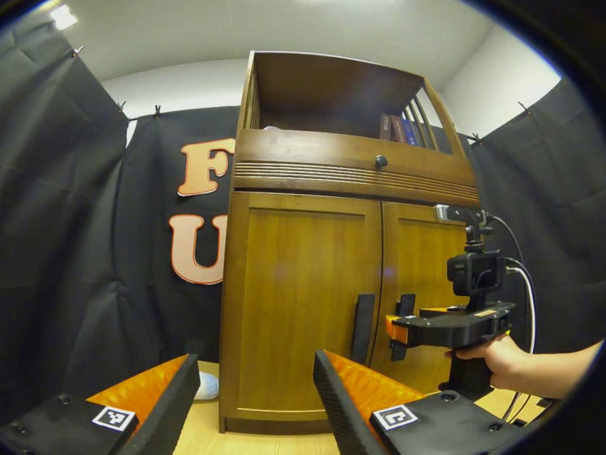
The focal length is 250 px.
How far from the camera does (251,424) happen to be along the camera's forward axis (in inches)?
15.65

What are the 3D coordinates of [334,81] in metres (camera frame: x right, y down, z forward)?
(0.144, -0.591, 0.741)

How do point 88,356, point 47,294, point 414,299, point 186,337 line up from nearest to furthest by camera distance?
point 414,299, point 47,294, point 88,356, point 186,337

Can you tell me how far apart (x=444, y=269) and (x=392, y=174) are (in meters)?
0.254

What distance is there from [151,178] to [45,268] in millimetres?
691

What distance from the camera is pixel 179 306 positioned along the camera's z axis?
3.003 ft

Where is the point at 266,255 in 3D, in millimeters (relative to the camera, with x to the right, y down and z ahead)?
(-64, 57, 426)

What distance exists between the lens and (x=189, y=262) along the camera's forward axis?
92.1 centimetres

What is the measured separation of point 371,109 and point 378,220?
685 millimetres

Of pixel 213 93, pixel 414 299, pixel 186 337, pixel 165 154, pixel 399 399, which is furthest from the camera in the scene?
pixel 213 93

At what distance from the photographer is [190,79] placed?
126.4 centimetres

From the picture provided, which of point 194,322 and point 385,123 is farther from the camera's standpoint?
point 194,322

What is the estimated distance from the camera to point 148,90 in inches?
48.11

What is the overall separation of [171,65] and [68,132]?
1.352m

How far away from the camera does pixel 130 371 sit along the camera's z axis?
0.704 metres

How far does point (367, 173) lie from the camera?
19.19 inches

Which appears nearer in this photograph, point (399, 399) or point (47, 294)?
point (399, 399)

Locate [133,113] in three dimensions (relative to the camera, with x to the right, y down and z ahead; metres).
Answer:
(-0.984, -0.838, 1.096)

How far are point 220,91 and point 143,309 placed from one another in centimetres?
142.2

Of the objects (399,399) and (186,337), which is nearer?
(399,399)

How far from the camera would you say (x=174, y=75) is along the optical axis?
1286mm

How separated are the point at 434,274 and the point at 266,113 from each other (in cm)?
90.2

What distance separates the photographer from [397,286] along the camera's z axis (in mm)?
450
